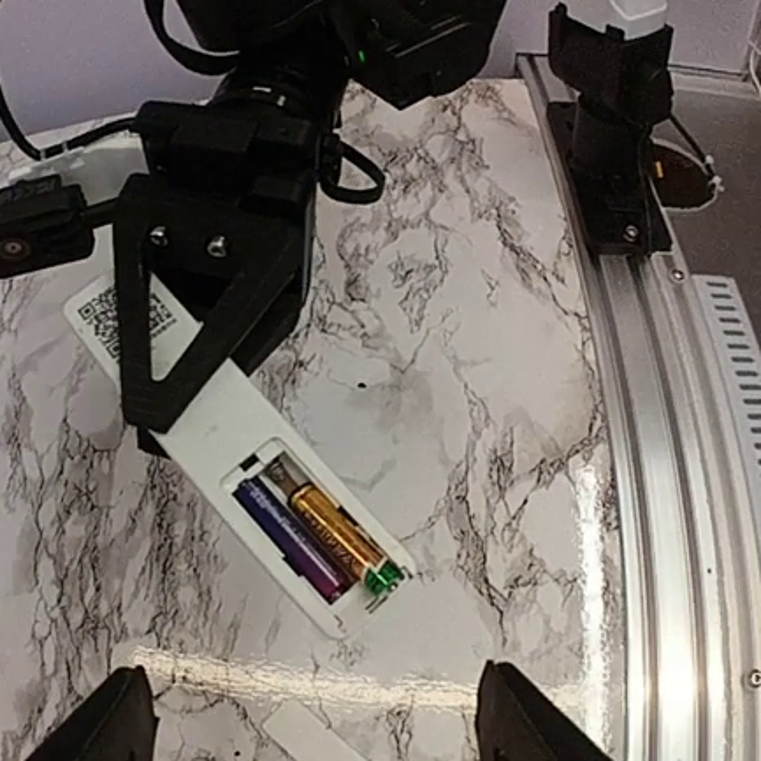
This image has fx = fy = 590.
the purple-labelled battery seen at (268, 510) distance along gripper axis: 83 millimetres
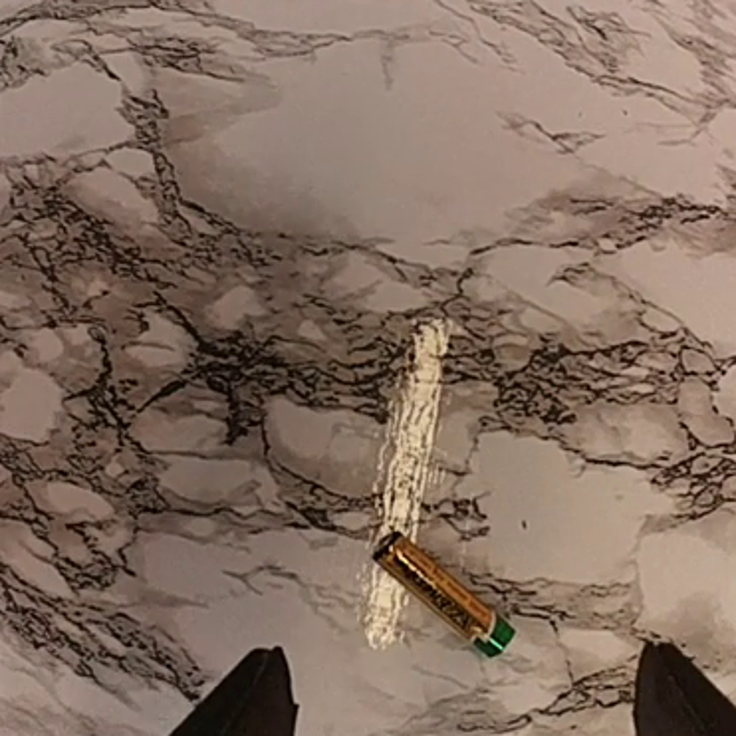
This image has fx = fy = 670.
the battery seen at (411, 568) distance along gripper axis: 64 millimetres
